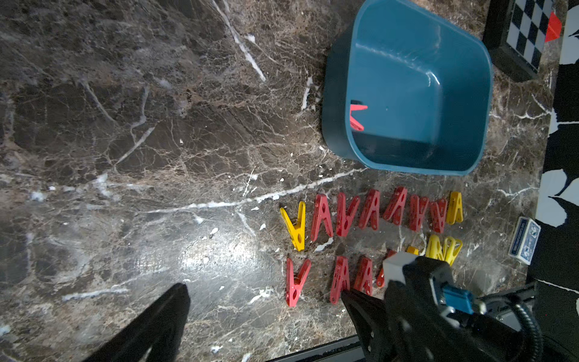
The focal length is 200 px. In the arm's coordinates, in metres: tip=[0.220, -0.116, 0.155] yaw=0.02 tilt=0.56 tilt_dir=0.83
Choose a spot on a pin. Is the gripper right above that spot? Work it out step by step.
Pin: pixel (296, 231)
Where the gripper would land: (233, 215)
Gap right in the image: about 0.073 m
Gap up in the image: about -0.022 m
Image right, in the arm's axes = (cos(yaw), sin(yaw)) = (cos(0.02), sin(0.02)) = (1.000, 0.020)
Image up, in the arm's axes = (-sin(yaw), cos(yaw)) = (-0.020, 1.000)
Move = gap right * image right + gap up * image up = 0.073 * (1.000, 0.020) + (-0.022) * (-0.020, 1.000) = (0.073, -0.021) m
Goal = tip + move = (0.220, -0.116) + (0.073, -0.021) = (0.293, -0.137) m
Length of the move = sqrt(0.073^2 + (-0.021)^2) = 0.076 m
Lined up (within 0.02 m)? 0.076 >= 0.02, so no
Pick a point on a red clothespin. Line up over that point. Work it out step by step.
Red clothespin: pixel (294, 283)
Where the gripper would land: (233, 215)
Gap right in the image: about 0.072 m
Gap up in the image: about -0.085 m
Image right, in the arm's axes = (cos(yaw), sin(yaw)) = (cos(0.02), sin(0.02)) = (1.000, 0.020)
Image up, in the arm's axes = (-sin(yaw), cos(yaw)) = (-0.020, 1.000)
Move = gap right * image right + gap up * image up = 0.072 * (1.000, 0.020) + (-0.085) * (-0.020, 1.000) = (0.074, -0.084) m
Goal = tip + move = (0.220, -0.116) + (0.074, -0.084) = (0.294, -0.200) m
Length of the move = sqrt(0.074^2 + (-0.084)^2) = 0.112 m
Lined up already (within 0.02 m)? 0.112 >= 0.02, so no
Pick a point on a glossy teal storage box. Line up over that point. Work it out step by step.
Glossy teal storage box: pixel (407, 65)
Where the gripper would land: (233, 215)
Gap right in the image: about 0.256 m
Gap up in the image: about 0.188 m
Image right, in the arm's axes = (cos(yaw), sin(yaw)) = (cos(0.02), sin(0.02)) = (1.000, 0.020)
Image up, in the arm's axes = (-sin(yaw), cos(yaw)) = (-0.020, 1.000)
Move = gap right * image right + gap up * image up = 0.256 * (1.000, 0.020) + 0.188 * (-0.020, 1.000) = (0.252, 0.193) m
Goal = tip + move = (0.220, -0.116) + (0.252, 0.193) = (0.472, 0.077) m
Length of the move = sqrt(0.252^2 + 0.193^2) = 0.317 m
Lined up already (within 0.02 m)? 0.317 >= 0.02, so no
